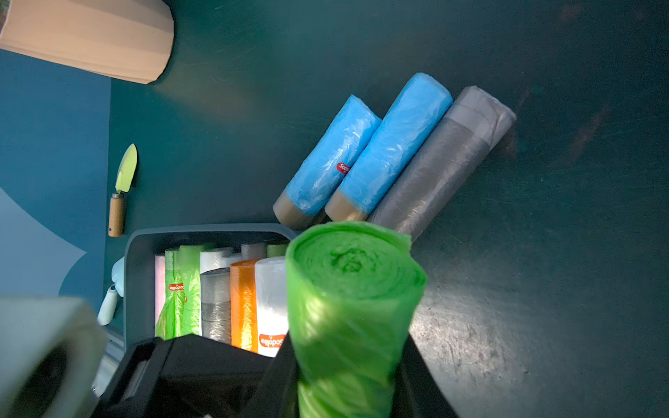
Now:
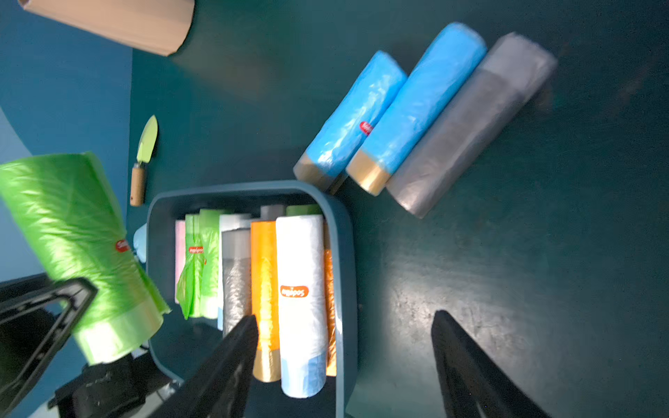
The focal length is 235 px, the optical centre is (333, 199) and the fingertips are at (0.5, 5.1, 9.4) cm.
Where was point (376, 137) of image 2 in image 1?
[352, 178]
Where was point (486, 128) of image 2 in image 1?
[455, 175]
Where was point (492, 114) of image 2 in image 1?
[460, 162]
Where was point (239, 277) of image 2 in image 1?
[218, 322]
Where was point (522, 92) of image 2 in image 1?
[486, 142]
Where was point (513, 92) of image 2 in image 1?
[478, 141]
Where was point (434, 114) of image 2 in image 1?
[406, 158]
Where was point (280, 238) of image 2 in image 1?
[258, 284]
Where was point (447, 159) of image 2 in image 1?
[420, 203]
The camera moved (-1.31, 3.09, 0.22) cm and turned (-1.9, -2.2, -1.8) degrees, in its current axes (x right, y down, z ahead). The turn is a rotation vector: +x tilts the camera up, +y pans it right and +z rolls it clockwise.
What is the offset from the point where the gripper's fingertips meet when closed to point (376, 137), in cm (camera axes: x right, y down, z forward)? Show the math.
In image 1: (352, 178)
Lens distortion: small, but non-square pixels can throw off triangulation
Depth by eye ≈ 23.1 cm
Right of the camera ≈ 4.2 cm
Down from the camera ≈ -5.7 cm
From the fingertips = (right, down, depth) − fingertips = (4.2, -5.7, 23.1) − (0.5, 5.1, 9.4) = (3.7, -10.8, 13.7) cm
Between the fingers? no
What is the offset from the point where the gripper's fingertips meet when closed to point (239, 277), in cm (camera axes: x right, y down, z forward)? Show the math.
In image 1: (218, 322)
Lens distortion: small, but non-square pixels can throw off triangulation
Depth by eye ≈ 25.8 cm
Right of the camera ≈ -10.4 cm
Down from the camera ≈ 8.0 cm
From the fingertips = (right, down, depth) − fingertips = (-10.4, 8.0, 25.8) − (0.5, 5.1, 9.4) = (-10.9, 2.9, 16.4) cm
Between the fingers? no
